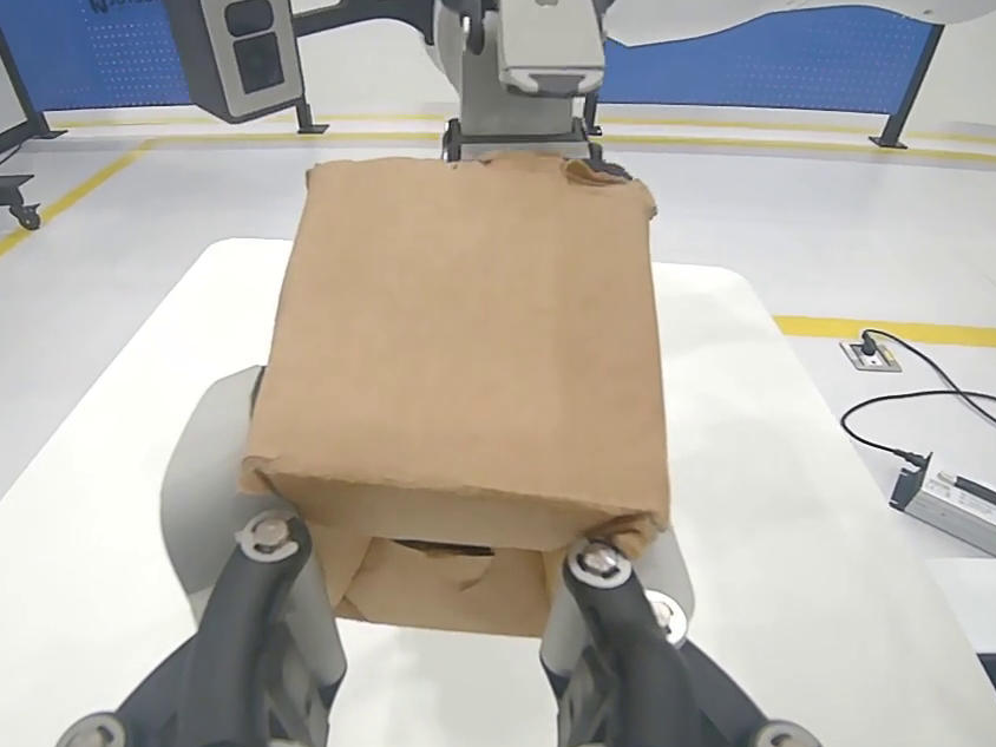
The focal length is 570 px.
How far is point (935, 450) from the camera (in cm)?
121.7
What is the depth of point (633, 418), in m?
0.094
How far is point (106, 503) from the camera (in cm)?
36.5
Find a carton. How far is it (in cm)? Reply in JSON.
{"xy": [460, 358], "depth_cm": 9.5}
